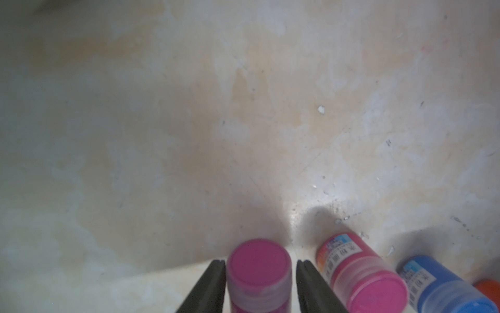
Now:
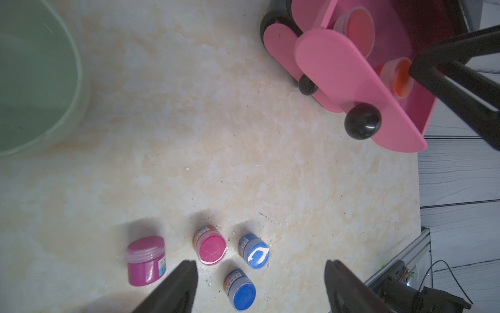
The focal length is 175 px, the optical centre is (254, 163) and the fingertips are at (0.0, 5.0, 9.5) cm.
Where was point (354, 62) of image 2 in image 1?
out of view
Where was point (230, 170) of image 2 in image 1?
[412, 115]
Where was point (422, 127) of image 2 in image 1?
out of view
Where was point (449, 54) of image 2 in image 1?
out of view
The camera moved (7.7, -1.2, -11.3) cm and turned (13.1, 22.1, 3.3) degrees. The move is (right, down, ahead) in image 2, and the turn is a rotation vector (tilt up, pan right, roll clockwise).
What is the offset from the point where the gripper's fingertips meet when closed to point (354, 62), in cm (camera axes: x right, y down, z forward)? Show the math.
In image 1: out of view, so can't triangulate
Estimated depth ≈ 13.2 cm
Right of the camera ≈ 7.5 cm
Down from the camera ≈ -7.1 cm
From the fingertips = (right, down, depth) - fingertips = (7.5, -7.1, 13.2) - (0.0, 5.0, 9.5) = (7.5, -12.1, 3.7) cm
Between the fingers? no
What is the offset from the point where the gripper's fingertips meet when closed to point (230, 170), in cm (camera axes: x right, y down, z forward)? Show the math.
In image 1: (412, 115)
Lens distortion: small
With the camera's turn undone = (412, 115) rotated by (-13.1, -22.1, -3.3) degrees = (313, 157)
Parallax in x = 313 - 230 = 83 px
Pixels from centre = 313 - 254 = 59 px
Depth = (focal length · move right - pixels from centre · move ahead) / parallax = (175 · 7.7 - 59 · (-11.3)) / 83 = (1347.5 - (-666.7)) / 83 = 2014.2 / 83 = 24.3 cm
Right of the camera = (x - centre x) · depth / focal length = (230 - 254) · 24.3 / 175 = -3.3 cm
Down from the camera = (y - centre y) · depth / focal length = (170 - 163) · 24.3 / 175 = 1.0 cm
From the fingertips = (right, down, depth) - fingertips = (-3.3, 1.0, 24.3) - (0.0, 5.0, 9.5) = (-3.3, -4.0, 14.8) cm
Between the fingers? no
